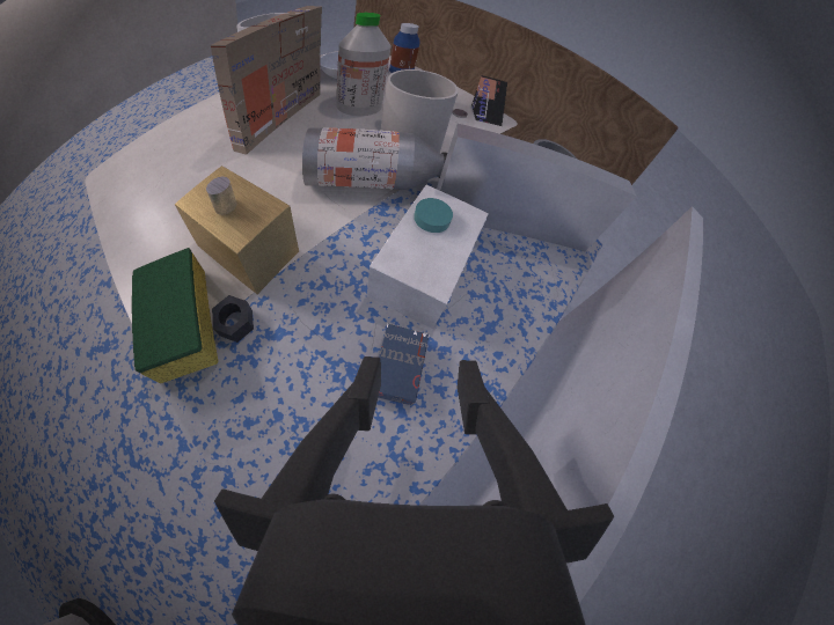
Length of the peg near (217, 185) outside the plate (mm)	24
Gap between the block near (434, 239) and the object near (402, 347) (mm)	14
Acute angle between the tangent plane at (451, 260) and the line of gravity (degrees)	90
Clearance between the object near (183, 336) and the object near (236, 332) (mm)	5
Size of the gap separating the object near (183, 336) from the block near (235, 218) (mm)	15
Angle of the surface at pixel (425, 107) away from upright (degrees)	0
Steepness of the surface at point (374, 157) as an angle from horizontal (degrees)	50
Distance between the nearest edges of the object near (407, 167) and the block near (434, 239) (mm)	24
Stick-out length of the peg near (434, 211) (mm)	9
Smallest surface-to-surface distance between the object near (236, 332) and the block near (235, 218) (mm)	15
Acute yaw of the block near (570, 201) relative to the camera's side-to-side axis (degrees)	4
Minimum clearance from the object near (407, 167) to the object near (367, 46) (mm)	111
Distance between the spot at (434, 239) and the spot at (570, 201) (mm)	153
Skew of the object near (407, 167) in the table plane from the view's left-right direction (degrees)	3
